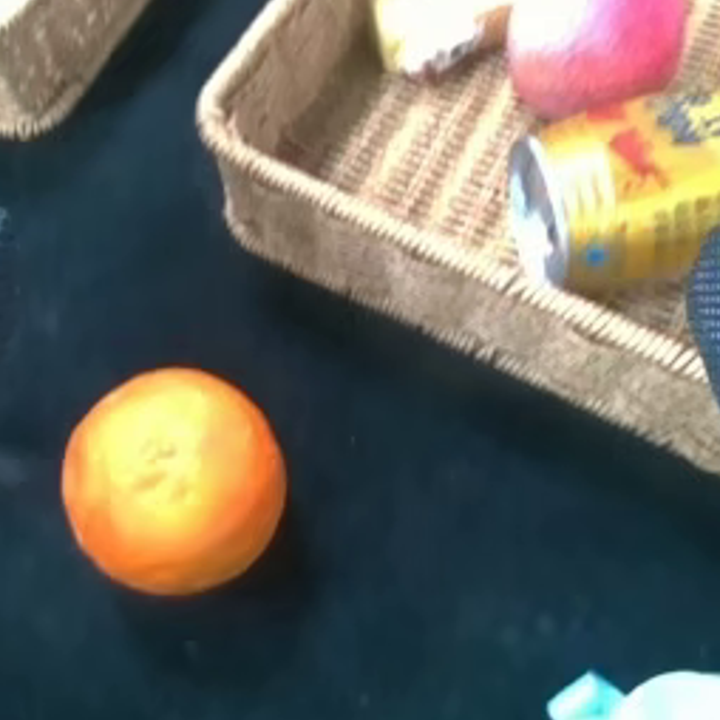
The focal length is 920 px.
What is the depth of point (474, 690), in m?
0.300
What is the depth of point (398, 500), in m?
0.331
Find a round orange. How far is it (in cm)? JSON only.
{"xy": [174, 469], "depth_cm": 27.8}
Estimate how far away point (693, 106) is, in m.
0.316
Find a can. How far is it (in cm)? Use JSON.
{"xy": [653, 171], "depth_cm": 30.3}
